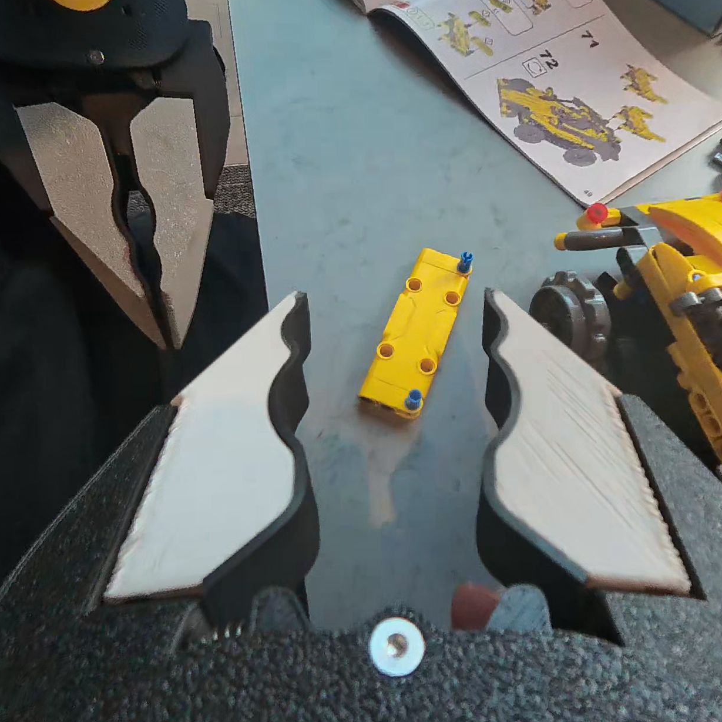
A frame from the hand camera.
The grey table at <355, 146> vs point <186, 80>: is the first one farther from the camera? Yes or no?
yes
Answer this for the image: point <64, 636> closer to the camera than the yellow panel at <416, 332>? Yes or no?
yes
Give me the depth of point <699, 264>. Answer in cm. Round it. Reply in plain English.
From the viewpoint of this photo, point <699, 264> is 15 cm away.
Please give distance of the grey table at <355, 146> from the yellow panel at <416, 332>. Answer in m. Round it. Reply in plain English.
From the grey table at <355, 146> to the yellow panel at <416, 332> it is 0.11 m.
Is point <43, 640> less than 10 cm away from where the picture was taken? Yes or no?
yes
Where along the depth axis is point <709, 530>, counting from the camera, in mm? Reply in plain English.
The camera sees point <709, 530> at a depth of 65 mm.
